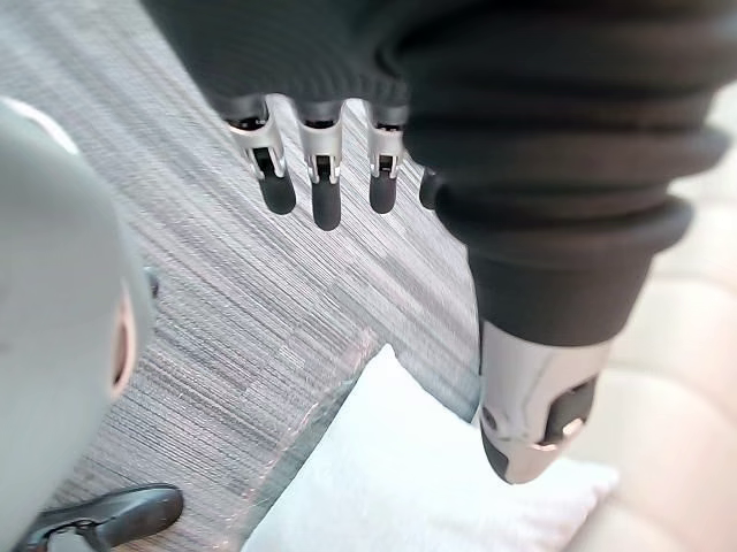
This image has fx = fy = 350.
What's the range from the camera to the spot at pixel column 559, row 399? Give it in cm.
About 7.5 centimeters.
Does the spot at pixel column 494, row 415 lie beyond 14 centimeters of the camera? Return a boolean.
False
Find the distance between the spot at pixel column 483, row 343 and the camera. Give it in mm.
About 78 millimeters.
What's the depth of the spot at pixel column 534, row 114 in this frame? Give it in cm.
About 4.6 centimeters.
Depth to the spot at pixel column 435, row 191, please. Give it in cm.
About 6.7 centimeters.
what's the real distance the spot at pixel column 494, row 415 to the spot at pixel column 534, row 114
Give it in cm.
About 6.9 centimeters.
